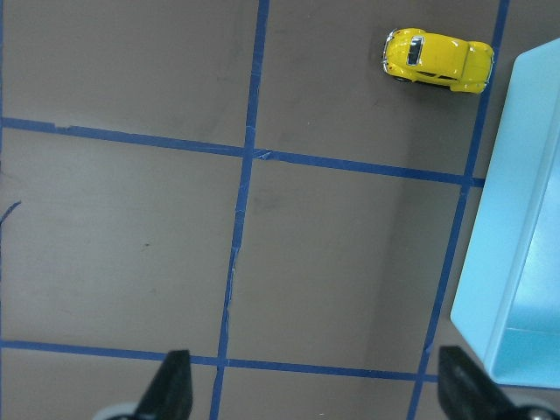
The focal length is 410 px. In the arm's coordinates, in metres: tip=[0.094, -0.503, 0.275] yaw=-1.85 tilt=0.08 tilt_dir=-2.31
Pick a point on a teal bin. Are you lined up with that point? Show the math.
Teal bin: at (506, 305)
Where the gripper would land: (273, 226)
Gap right in the image ~ 0.205 m
Gap up in the image ~ -0.064 m
Image right, in the arm's axes = (cos(yaw), sin(yaw)) = (cos(-1.85), sin(-1.85)) = (-0.276, -0.961)
Image up, in the arm's axes = (-sin(yaw), cos(yaw)) = (0.961, -0.276)
Move = gap right * image right + gap up * image up = 0.205 * (-0.276, -0.961) + (-0.064) * (0.961, -0.276) = (-0.118, -0.179) m
Target = tip + move = (0.094, -0.503) + (-0.118, -0.179) = (-0.024, -0.682) m
Length of the move = sqrt((-0.118)**2 + (-0.179)**2) = 0.214 m
Lined up (within 0.02 m)? 0.214 >= 0.02, so no
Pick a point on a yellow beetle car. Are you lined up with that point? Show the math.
Yellow beetle car: at (416, 54)
Where the gripper would land: (273, 226)
Gap right in the image ~ 0.135 m
Gap up in the image ~ 0.165 m
Image right, in the arm's axes = (cos(yaw), sin(yaw)) = (cos(-1.85), sin(-1.85)) = (-0.276, -0.961)
Image up, in the arm's axes = (-sin(yaw), cos(yaw)) = (0.961, -0.276)
Move = gap right * image right + gap up * image up = 0.135 * (-0.276, -0.961) + 0.165 * (0.961, -0.276) = (0.121, -0.175) m
Target = tip + move = (0.094, -0.503) + (0.121, -0.175) = (0.215, -0.678) m
Length of the move = sqrt(0.121**2 + (-0.175)**2) = 0.213 m
Lined up (within 0.02 m)? 0.213 >= 0.02, so no
